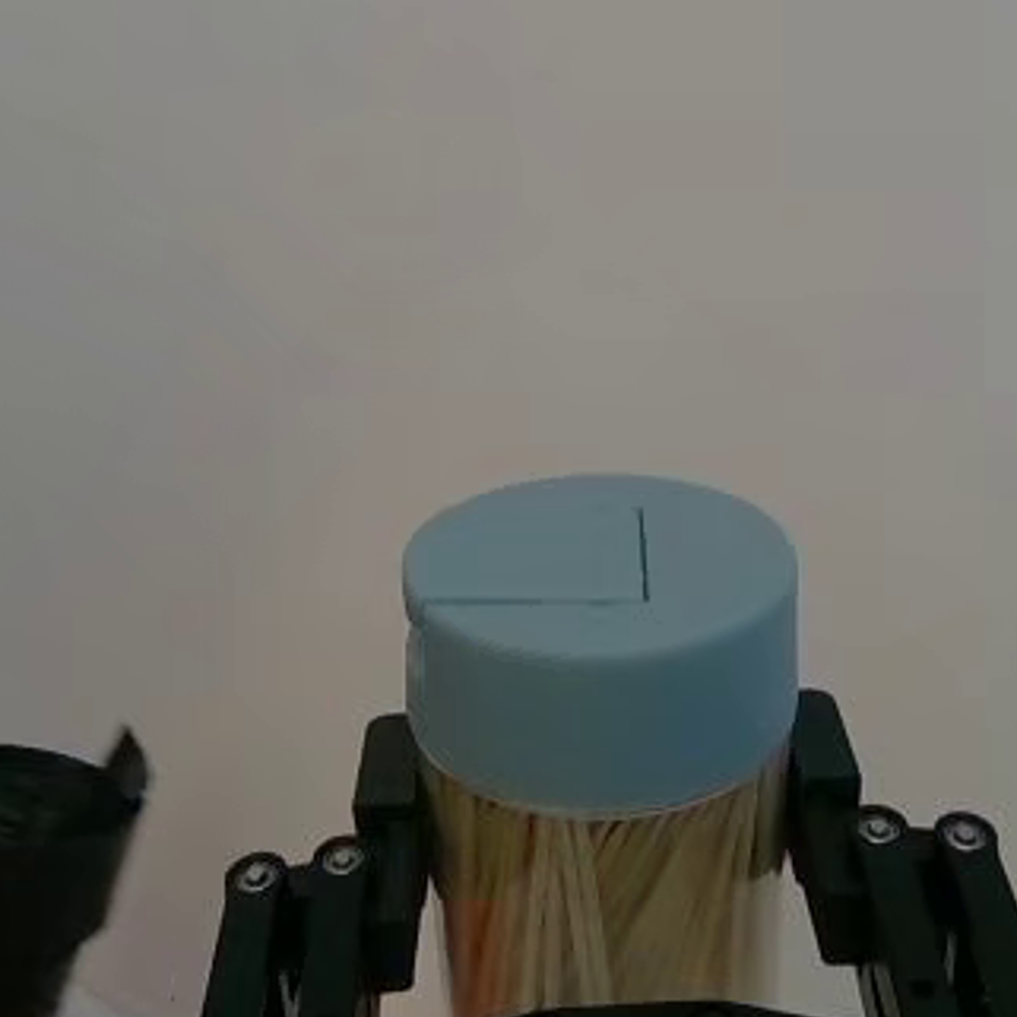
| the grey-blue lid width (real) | 0.043 meters |
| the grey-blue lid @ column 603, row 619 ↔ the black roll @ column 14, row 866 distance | 0.214 meters |
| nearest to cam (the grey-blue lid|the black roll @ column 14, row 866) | the grey-blue lid |
